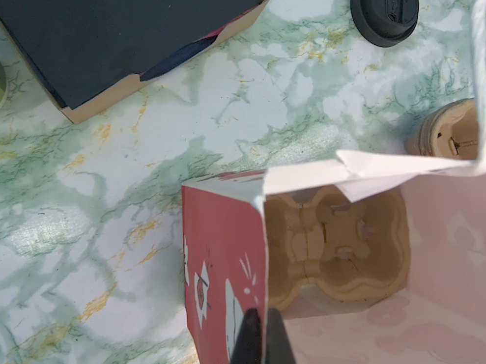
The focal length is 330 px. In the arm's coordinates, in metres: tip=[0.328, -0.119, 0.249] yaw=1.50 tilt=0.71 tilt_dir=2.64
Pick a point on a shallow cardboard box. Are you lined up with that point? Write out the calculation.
Shallow cardboard box: pixel (255, 10)
Going straight down, the gripper lands at: (223, 293)
Error right in the image: about 0.070 m
Error up in the image: about 0.206 m
Image right, in the arm's axes = (cos(yaw), sin(yaw)) = (cos(1.50), sin(1.50)) = (0.071, 0.997)
Image up, in the arm's axes = (-sin(yaw), cos(yaw)) = (-0.997, 0.071)
Move = error right * image right + error up * image up = 0.070 * (0.071, 0.997) + 0.206 * (-0.997, 0.071) = (-0.200, 0.084) m
New position = tip + move = (0.328, -0.119) + (-0.200, 0.084) = (0.128, -0.035) m
Distance to move = sqrt((-0.200)^2 + 0.084^2) = 0.217 m
Lined up (within 0.02 m)? 0.217 >= 0.02, so no
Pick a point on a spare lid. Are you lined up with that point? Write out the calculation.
Spare lid: pixel (384, 7)
Going straight down, the gripper lands at: (223, 293)
Error right in the image: about 0.240 m
Error up in the image: about 0.249 m
Image right, in the arm's axes = (cos(yaw), sin(yaw)) = (cos(1.50), sin(1.50)) = (0.071, 0.997)
Image up, in the arm's axes = (-sin(yaw), cos(yaw)) = (-0.997, 0.071)
Move = error right * image right + error up * image up = 0.240 * (0.071, 0.997) + 0.249 * (-0.997, 0.071) = (-0.231, 0.257) m
New position = tip + move = (0.328, -0.119) + (-0.231, 0.257) = (0.097, 0.138) m
Distance to move = sqrt((-0.231)^2 + 0.257^2) = 0.346 m
Lined up (within 0.02 m)? 0.346 >= 0.02, so no
